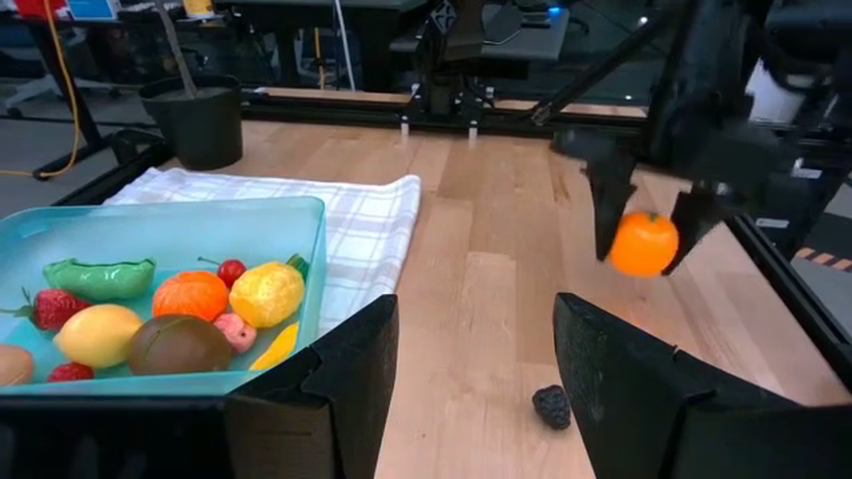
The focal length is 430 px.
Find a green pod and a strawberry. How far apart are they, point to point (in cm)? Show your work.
Green pod: pixel (99, 284), depth ≈ 34.4 cm
Strawberry: pixel (57, 305), depth ≈ 32.2 cm
Gap across the image ≈ 2.0 cm
Depth gap = 34.4 − 32.2 = 2.2 cm
Straight-line distance = √(gap across the image² + depth gap²) = √(2.0² + 2.2²) = 3.0 cm
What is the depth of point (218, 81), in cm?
58.4
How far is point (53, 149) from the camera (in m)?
2.544
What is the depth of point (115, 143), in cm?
58.9
